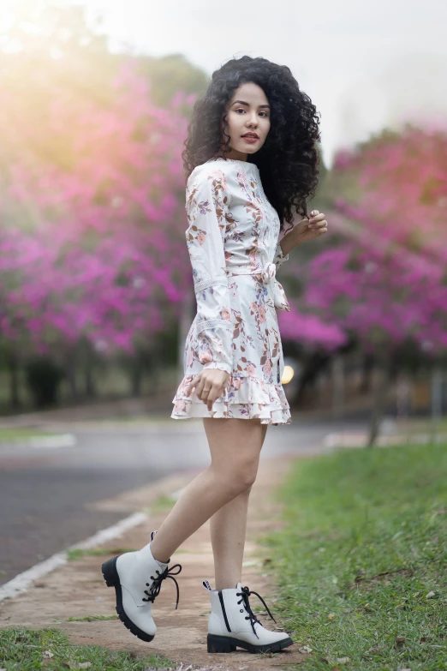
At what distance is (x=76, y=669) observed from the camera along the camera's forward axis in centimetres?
295

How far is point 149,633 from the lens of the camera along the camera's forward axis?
3338 mm

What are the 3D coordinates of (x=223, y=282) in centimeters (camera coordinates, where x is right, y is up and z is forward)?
(0, 18, 326)

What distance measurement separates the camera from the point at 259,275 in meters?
3.41

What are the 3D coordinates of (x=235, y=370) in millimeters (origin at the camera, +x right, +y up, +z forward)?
(39, -118, 3305)

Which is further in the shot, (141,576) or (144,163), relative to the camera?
(144,163)

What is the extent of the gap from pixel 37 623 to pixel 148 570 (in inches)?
27.2

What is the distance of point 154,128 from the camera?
13.5 m

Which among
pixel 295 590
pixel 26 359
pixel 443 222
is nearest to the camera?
pixel 295 590

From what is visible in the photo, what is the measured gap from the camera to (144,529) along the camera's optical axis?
23.2 feet

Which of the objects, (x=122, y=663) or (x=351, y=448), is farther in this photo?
(x=351, y=448)

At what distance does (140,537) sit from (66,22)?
29.9 ft

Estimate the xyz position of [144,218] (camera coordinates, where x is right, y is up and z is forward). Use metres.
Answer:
(-1.13, 1.68, 14.05)

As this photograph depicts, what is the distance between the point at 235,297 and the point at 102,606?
171 cm

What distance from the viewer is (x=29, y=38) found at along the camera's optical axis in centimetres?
1320

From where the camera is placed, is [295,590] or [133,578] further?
[295,590]

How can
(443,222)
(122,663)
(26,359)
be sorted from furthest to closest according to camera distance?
(26,359) → (443,222) → (122,663)

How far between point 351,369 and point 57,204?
1616 inches

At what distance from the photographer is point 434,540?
473 cm

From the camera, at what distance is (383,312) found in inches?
609

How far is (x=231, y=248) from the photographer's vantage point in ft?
11.1

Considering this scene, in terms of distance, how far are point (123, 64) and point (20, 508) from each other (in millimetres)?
7593

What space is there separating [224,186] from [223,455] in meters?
0.92
